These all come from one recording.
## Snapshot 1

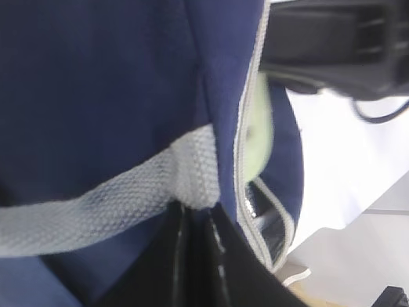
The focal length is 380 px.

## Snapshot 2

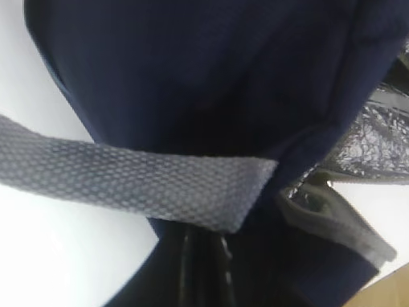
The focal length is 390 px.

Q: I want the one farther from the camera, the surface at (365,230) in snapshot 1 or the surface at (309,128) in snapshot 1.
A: the surface at (365,230) in snapshot 1
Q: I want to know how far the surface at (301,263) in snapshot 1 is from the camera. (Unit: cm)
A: 145.1cm
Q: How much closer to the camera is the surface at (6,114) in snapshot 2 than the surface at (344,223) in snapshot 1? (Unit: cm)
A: 33.6cm
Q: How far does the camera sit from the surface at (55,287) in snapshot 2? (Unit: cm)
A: 23.4cm
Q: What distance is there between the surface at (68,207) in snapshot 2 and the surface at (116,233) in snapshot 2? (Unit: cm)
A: 3.4cm
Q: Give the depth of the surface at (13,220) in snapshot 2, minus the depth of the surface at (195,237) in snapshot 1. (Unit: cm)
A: 11.8cm
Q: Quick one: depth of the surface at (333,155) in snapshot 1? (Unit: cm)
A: 54.4cm
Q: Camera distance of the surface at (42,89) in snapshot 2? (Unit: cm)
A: 21.8cm
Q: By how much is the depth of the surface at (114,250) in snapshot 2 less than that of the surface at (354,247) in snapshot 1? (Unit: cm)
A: 94.9cm
